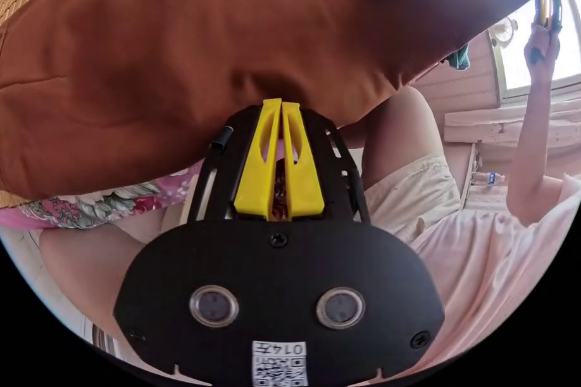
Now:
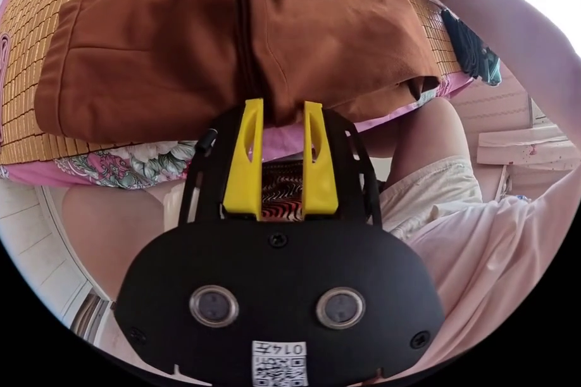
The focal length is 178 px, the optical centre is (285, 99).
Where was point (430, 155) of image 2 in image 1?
[406, 155]
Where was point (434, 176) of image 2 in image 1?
[412, 178]
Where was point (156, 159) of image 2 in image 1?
[102, 200]
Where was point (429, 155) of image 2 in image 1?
[404, 155]
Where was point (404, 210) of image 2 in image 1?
[383, 217]
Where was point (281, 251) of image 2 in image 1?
on the gripper
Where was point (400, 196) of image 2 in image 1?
[379, 201]
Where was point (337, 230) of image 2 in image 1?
on the gripper
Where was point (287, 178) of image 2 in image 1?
hidden
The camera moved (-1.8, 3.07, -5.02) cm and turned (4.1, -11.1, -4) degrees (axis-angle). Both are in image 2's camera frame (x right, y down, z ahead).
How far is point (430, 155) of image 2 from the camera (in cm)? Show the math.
Match in image 1: (406, 155)
Lens distortion: too large to triangulate
Depth by eye ~ 30.1 cm
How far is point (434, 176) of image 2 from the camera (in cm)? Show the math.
Match in image 1: (412, 178)
Lens distortion: too large to triangulate
Depth by eye ~ 25.5 cm
